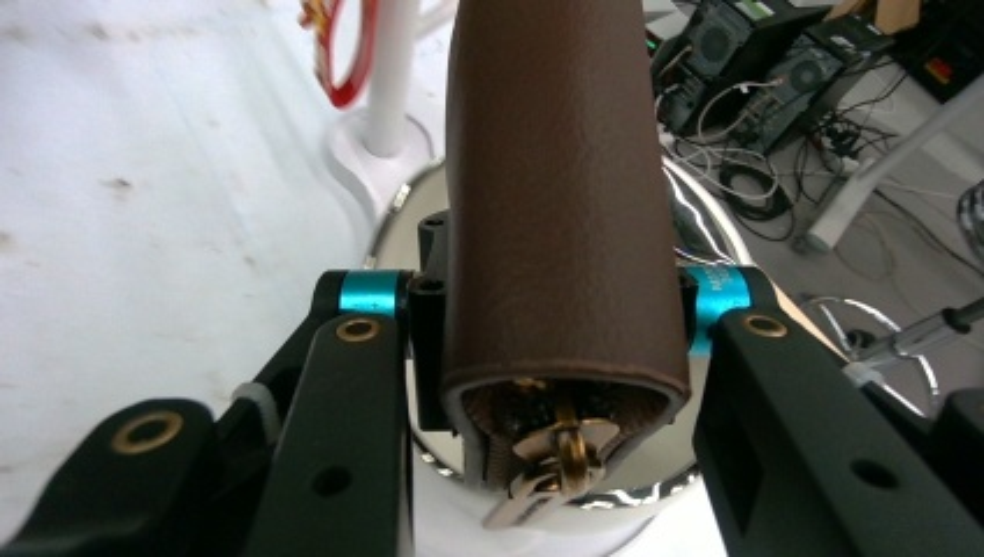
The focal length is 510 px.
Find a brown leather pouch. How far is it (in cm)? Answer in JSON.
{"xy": [565, 314], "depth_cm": 6.7}
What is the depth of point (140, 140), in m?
0.257
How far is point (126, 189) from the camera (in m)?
0.240
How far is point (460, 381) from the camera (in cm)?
6.9
